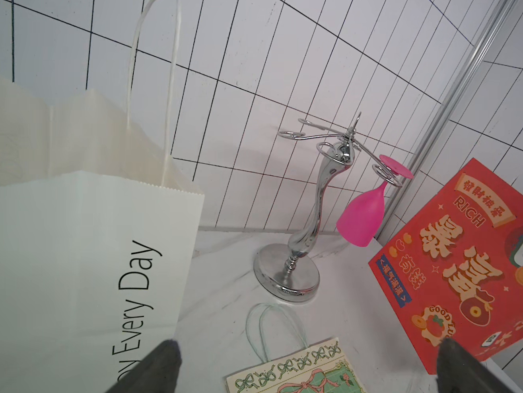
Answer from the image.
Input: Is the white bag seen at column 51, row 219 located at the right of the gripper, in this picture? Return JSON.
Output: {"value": false}
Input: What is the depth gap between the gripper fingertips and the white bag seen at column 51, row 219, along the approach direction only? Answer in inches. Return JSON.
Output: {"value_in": 2.0}
